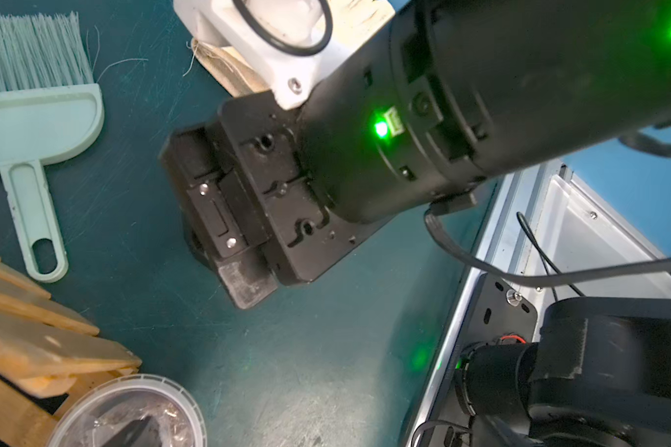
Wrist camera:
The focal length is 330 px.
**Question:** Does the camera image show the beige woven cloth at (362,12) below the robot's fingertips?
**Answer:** No.

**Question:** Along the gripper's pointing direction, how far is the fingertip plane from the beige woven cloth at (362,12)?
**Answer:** Roughly 35 cm.

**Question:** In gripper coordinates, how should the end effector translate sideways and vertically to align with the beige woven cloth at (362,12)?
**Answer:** 5 cm to the right and 13 cm up.

